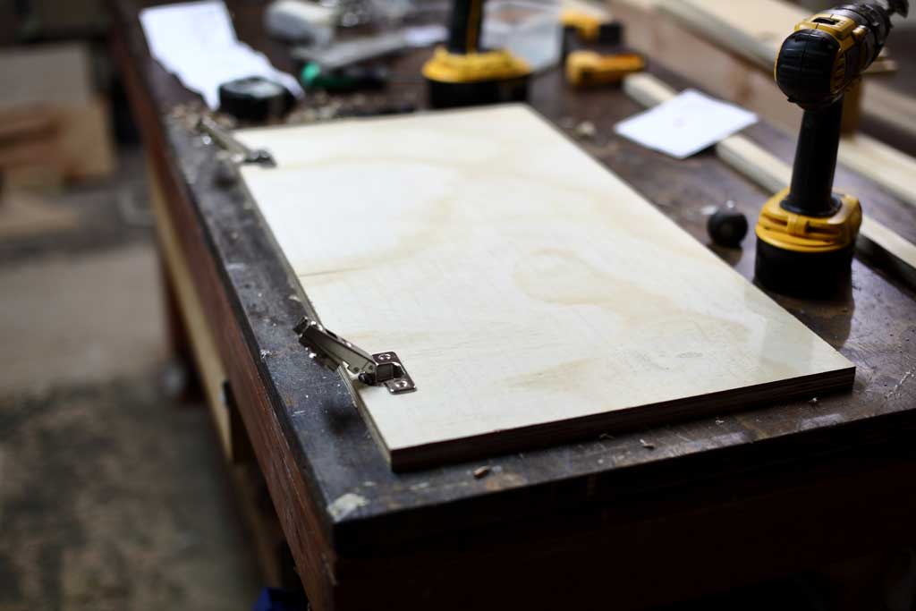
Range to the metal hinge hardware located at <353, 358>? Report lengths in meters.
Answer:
About 1.13 m
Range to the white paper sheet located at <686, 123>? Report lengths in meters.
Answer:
About 1.67 m
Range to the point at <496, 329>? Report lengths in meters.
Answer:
About 1.21 m
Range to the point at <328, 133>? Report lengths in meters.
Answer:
About 1.61 m
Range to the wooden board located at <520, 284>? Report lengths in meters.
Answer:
About 1.28 m
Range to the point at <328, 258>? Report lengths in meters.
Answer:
About 1.32 m
